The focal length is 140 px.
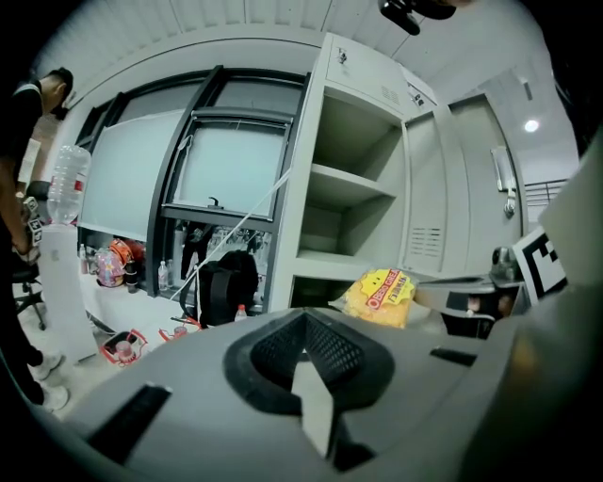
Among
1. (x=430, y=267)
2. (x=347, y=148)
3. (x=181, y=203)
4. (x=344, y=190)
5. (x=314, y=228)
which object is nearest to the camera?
(x=430, y=267)

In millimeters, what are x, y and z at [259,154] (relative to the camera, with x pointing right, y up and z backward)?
(-318, 636, -940)

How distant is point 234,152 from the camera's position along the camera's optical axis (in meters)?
0.907

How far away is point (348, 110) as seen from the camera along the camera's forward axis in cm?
30.7

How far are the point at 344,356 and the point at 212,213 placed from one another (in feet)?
3.431

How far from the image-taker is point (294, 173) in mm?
237

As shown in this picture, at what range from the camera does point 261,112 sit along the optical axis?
848 millimetres

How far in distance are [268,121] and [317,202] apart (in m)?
0.871

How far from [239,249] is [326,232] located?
2.154ft

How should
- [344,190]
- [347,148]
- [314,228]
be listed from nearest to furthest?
[344,190] → [347,148] → [314,228]

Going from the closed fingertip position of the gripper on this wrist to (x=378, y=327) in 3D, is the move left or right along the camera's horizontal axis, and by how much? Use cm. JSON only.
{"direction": "right", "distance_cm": 3.9}

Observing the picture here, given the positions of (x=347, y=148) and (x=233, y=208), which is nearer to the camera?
(x=347, y=148)

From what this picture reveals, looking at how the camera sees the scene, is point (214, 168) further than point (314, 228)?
Yes

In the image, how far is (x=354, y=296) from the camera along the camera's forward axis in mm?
162

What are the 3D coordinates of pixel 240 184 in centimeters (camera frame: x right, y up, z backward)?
(-43.8, 40.0, -92.6)

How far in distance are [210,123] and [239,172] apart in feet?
1.860

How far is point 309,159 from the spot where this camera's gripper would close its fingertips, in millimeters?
241

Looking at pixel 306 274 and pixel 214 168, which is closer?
pixel 306 274

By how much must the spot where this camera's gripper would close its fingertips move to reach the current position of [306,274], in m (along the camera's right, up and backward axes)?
(0.000, -0.008, -0.138)

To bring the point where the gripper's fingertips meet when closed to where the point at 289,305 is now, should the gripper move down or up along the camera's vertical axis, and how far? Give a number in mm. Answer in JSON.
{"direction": "down", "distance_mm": 68}

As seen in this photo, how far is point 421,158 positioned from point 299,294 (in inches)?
27.02

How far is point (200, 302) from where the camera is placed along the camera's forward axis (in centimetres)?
56.1

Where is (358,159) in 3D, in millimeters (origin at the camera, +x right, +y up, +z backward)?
(256, 370, -575)

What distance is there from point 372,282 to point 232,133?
1.321m

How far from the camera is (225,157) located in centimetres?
89.8

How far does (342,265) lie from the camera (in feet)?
0.856

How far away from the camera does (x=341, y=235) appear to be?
65.9 centimetres
